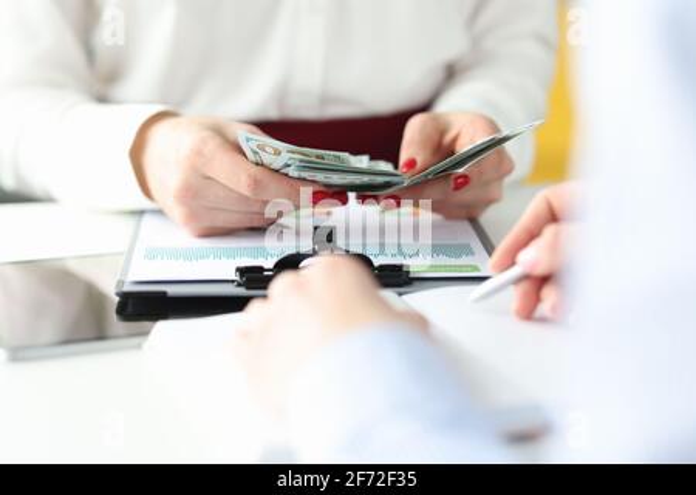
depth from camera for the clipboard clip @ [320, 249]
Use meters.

0.946 m

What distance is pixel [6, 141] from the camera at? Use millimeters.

1157 mm

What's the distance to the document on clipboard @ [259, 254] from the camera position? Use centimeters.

94.2 cm

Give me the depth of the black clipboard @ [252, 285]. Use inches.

34.4 in

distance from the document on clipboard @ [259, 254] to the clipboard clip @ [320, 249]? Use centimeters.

3.9 cm

